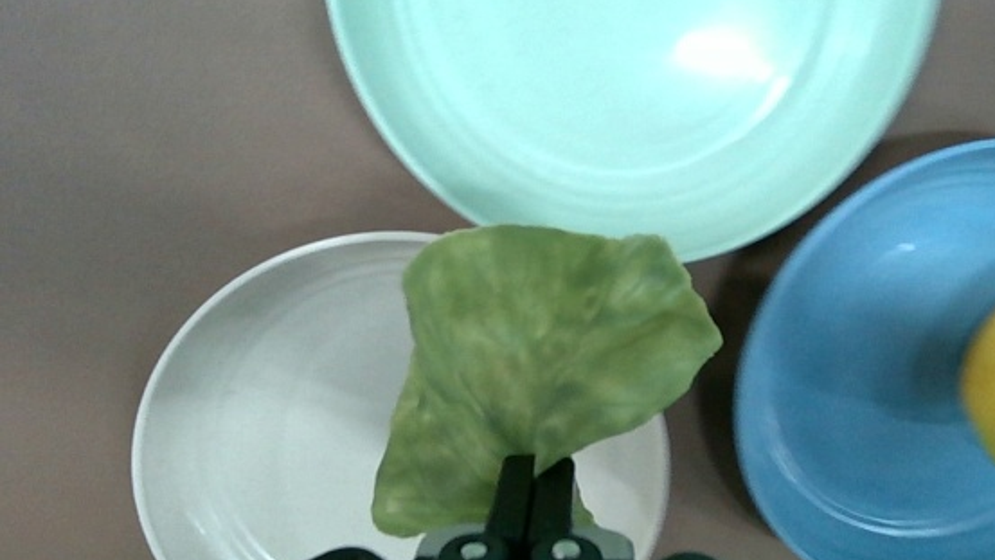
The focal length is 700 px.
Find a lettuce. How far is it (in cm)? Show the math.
Location: (558, 337)
Edge pixels: (392, 420), (670, 252)
Size in the image = √((670 − 392)² + (420 − 252)²) = 325 px
True size ≈ 7.3 cm
Depth = focal length × true size / size in the image = 700 × 7.3 / 325 = 15.7 cm
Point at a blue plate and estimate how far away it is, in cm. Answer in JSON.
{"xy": [869, 474], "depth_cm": 29.6}
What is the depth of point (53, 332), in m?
0.259
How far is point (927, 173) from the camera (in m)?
0.250
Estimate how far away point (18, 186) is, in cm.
24.6
